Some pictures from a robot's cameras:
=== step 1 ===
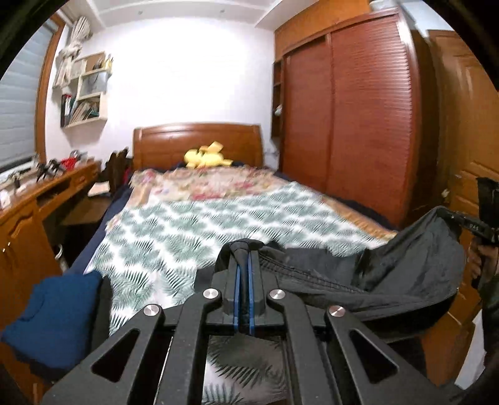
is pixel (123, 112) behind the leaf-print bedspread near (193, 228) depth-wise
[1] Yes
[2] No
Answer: 1
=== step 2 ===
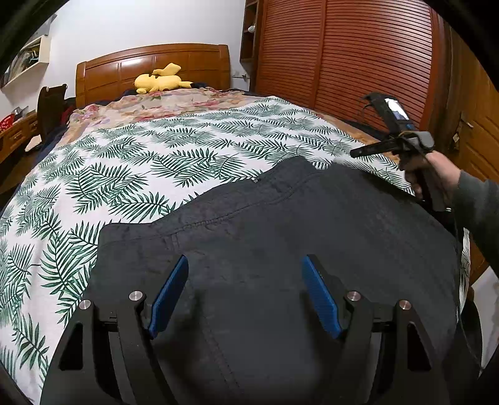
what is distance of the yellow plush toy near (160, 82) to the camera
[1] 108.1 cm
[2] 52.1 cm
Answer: 1
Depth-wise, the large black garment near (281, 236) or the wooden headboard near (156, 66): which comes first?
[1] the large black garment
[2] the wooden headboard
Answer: 1
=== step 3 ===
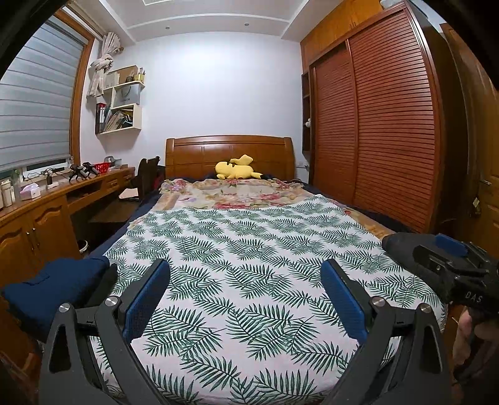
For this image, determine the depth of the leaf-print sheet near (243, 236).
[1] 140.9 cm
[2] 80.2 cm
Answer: 2
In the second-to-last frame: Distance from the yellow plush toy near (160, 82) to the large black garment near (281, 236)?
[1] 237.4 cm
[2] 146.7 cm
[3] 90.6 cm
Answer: 2
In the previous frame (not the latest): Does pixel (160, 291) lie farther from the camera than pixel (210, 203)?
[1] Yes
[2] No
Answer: 2
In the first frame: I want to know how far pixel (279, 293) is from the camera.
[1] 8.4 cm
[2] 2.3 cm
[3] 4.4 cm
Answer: 1
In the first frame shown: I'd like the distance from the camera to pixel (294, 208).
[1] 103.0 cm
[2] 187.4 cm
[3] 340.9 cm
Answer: 1
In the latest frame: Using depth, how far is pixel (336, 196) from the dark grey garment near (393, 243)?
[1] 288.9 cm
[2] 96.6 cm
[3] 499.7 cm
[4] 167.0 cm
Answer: 2
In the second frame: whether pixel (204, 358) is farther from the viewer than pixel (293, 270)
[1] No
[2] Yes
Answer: 1
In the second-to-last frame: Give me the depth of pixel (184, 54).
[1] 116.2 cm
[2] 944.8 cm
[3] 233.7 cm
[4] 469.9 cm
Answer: 1
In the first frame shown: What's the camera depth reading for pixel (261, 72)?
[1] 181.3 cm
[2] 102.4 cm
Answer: 1
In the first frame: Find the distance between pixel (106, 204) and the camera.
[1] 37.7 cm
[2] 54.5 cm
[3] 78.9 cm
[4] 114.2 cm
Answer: 4
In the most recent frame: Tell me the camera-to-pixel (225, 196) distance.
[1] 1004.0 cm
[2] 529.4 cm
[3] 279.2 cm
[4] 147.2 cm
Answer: 4
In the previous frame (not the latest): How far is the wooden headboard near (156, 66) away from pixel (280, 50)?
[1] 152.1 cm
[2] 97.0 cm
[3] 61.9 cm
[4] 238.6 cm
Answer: 2
